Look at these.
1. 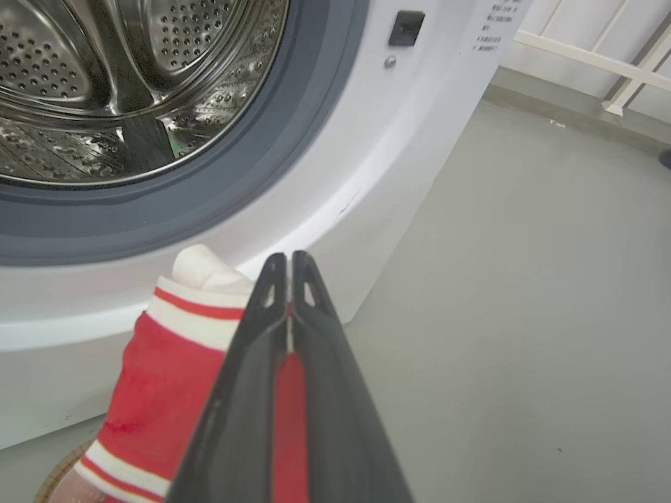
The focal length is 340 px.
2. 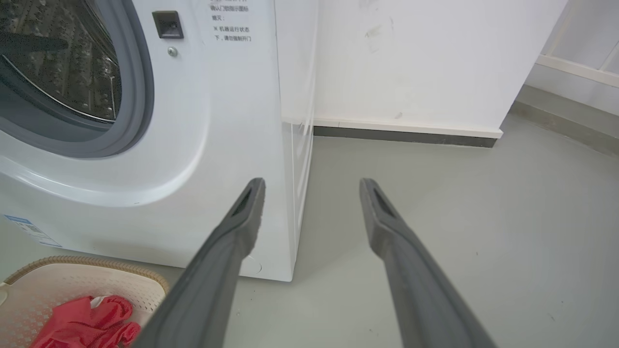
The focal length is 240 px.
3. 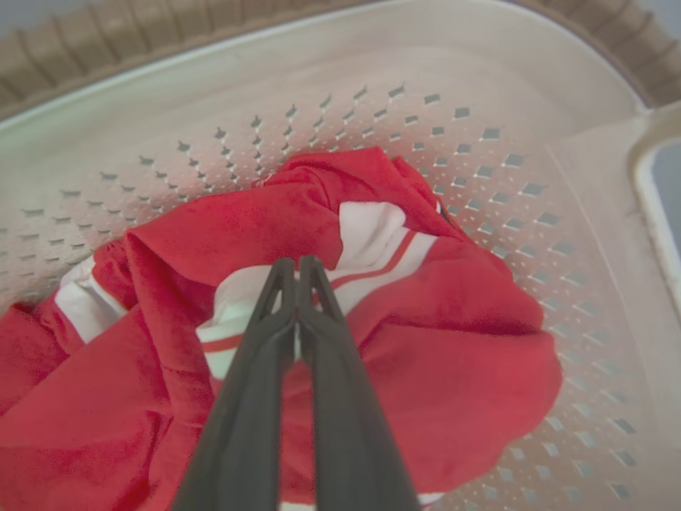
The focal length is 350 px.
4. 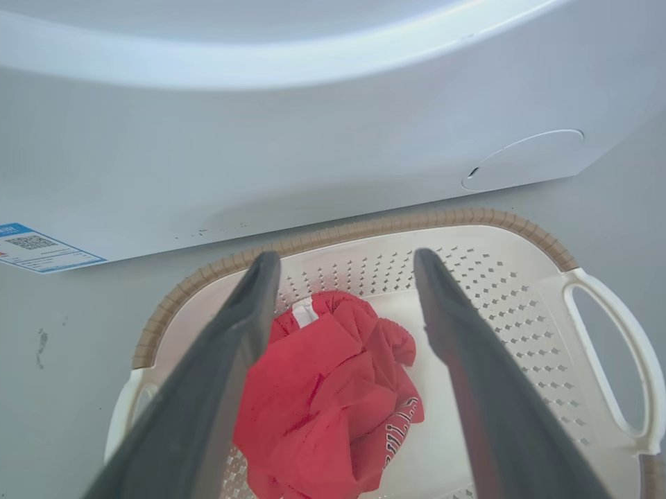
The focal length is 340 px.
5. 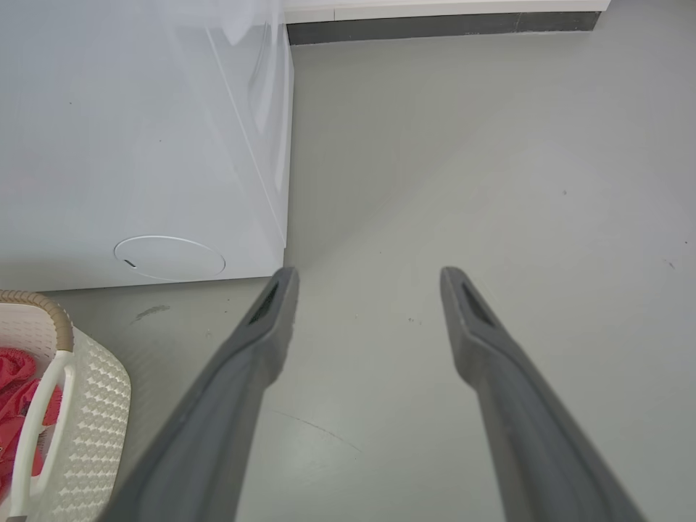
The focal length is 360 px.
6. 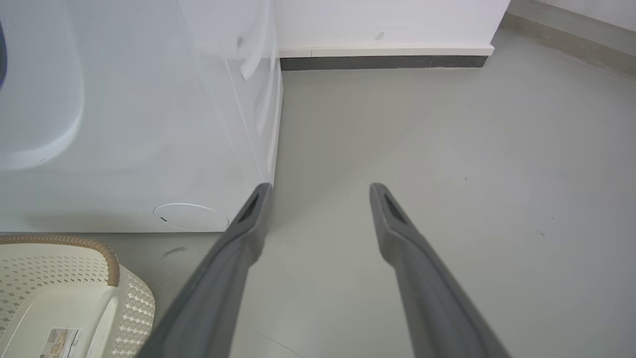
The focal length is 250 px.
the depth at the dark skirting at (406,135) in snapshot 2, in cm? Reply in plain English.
The depth is 90.2cm.
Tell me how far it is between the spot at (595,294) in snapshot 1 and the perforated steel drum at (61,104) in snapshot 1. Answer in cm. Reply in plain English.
approx 111.5cm
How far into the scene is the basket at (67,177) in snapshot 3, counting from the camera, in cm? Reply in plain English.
Maybe 10.0cm.
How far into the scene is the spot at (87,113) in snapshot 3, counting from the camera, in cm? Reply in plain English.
It's roughly 8.1cm from the lens.
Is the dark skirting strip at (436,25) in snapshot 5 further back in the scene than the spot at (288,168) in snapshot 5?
yes
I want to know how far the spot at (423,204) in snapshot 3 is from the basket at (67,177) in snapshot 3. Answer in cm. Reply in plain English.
Just about 14.7cm.
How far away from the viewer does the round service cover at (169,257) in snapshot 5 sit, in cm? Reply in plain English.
That's 40.5cm.
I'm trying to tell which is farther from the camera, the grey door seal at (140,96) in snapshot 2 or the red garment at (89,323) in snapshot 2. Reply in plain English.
That would be the red garment.
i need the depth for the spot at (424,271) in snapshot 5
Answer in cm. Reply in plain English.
Its depth is about 48.8cm.
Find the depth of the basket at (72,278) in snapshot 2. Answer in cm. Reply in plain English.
The camera is 40.6cm from the basket at (72,278) in snapshot 2.
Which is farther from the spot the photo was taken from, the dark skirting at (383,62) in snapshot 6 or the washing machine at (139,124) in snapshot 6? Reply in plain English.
The dark skirting, I'd say.
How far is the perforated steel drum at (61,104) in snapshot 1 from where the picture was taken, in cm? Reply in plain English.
About 47.6cm from the camera.
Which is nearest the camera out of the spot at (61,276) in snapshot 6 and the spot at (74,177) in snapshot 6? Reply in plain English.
That would be the spot at (74,177) in snapshot 6.
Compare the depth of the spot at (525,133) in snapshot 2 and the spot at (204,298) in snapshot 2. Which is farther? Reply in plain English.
That would be the spot at (525,133) in snapshot 2.
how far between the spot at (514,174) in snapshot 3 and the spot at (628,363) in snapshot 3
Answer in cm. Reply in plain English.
Just about 8.8cm.
